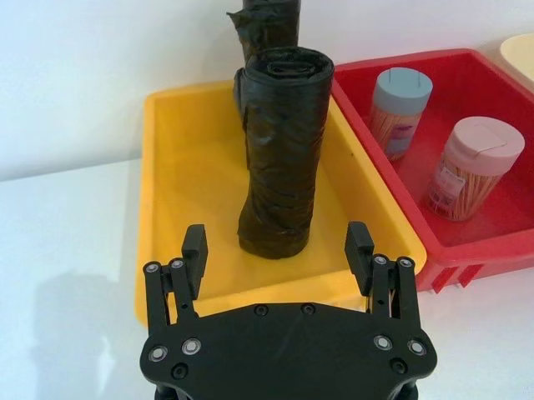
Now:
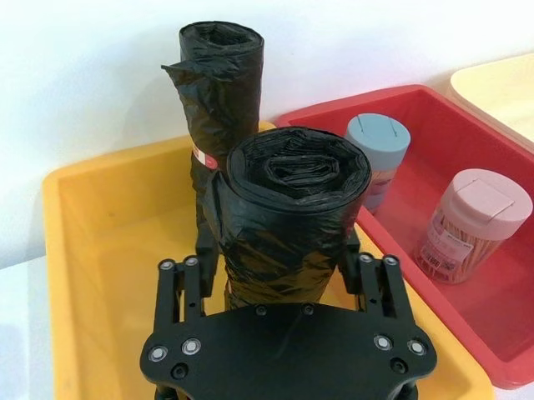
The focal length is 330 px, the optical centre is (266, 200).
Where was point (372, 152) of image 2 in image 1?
[392, 98]
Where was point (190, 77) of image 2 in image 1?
[244, 21]
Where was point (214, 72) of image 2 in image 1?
[261, 17]
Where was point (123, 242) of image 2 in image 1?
[194, 155]
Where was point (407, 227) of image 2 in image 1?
[427, 174]
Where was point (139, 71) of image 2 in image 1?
[216, 21]
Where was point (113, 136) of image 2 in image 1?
[195, 71]
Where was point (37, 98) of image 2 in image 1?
[148, 38]
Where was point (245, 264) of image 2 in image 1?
[252, 128]
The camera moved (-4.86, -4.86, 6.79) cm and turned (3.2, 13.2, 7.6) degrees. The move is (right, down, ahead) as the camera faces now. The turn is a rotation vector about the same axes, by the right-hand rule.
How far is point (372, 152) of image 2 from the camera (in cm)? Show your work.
Same point in image 1: (392, 98)
Lens distortion: small
With the camera's turn undone = (392, 98) rotated by (-3.2, -13.2, -7.6) degrees = (297, 113)
Shift in x = 297 - 372 = -75 px
Pixels from centre = 297 - 266 = 31 px
Depth = (focal length * move right - pixels from centre * move ahead) / shift = (330 * (-4.86) - 31 * 6.79) / (-75) = (-1603.8 - 210.49) / (-75) = -1814.29 / (-75) = 24.2 cm
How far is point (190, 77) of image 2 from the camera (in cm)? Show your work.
Same point in image 1: (244, 21)
Lens distortion: small
With the camera's turn undone = (244, 21) rotated by (-3.2, -13.2, -7.6) degrees = (144, 45)
Shift in x = 144 - 190 = -46 px
Pixels from centre = 144 - 266 = -122 px
Depth = (focal length * move right - pixels from centre * move ahead) / shift = (330 * (-4.86) - (-122) * 6.79) / (-46) = (-1603.8 - (-828.38)) / (-46) = -775.42 / (-46) = 16.9 cm
